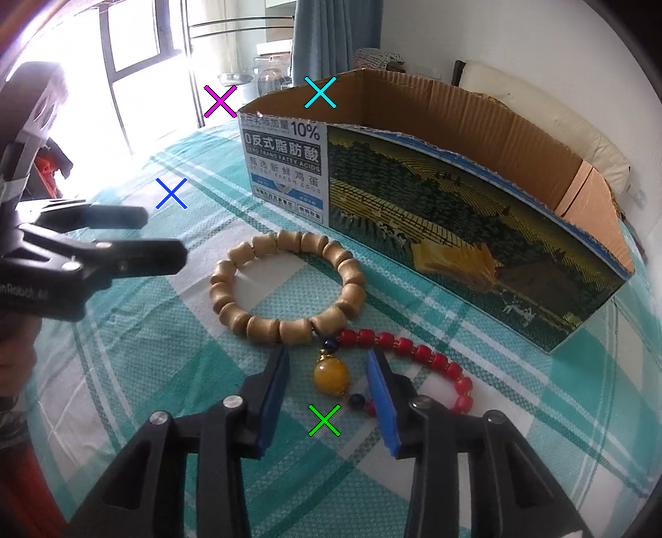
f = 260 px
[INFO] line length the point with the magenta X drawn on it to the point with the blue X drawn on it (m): 2.875
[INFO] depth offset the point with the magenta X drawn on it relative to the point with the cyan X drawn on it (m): 1.873
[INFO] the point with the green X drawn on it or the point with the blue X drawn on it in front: point with the green X drawn on it
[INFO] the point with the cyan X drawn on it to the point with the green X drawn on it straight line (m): 0.285
